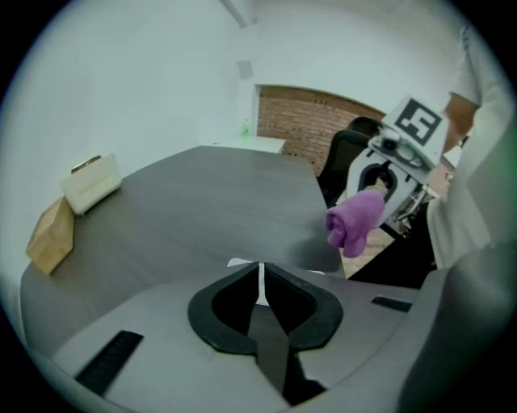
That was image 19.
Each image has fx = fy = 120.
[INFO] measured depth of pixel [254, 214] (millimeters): 254
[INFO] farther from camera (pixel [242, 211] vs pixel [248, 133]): pixel [248, 133]
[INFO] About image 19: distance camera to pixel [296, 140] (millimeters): 1464
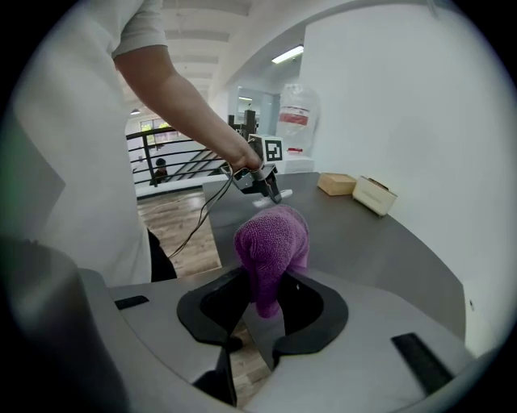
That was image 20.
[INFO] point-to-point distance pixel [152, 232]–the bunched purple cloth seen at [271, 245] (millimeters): 1644
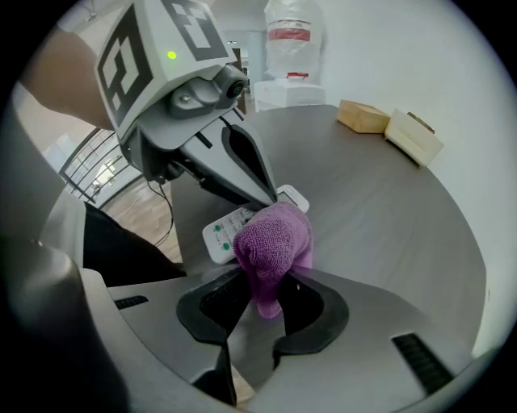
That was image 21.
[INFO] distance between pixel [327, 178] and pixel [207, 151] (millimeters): 198
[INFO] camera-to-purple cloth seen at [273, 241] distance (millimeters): 83
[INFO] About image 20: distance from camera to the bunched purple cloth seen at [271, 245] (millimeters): 80
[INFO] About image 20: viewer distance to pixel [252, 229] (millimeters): 85
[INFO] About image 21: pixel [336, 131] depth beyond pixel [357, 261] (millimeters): 185
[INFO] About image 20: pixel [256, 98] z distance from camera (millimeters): 3586
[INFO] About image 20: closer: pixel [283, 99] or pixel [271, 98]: pixel [283, 99]
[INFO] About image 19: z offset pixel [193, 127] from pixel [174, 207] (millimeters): 452
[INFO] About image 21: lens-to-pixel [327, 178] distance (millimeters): 201
